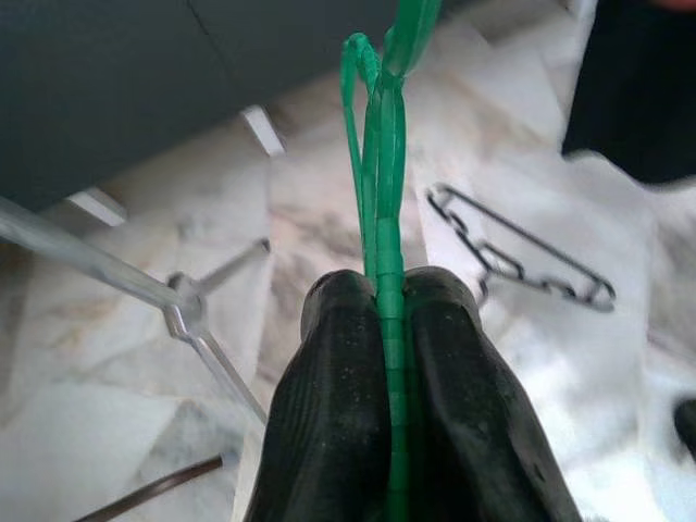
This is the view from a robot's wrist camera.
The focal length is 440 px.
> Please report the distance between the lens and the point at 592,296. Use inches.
Estimated at 28.5 inches.
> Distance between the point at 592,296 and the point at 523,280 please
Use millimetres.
I'd say 109 millimetres.
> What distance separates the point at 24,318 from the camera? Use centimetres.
It's 94.7 centimetres away.
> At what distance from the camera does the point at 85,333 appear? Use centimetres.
Depth: 90.3 centimetres.
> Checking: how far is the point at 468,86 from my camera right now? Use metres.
That's 0.919 metres.
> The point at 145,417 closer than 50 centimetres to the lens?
no
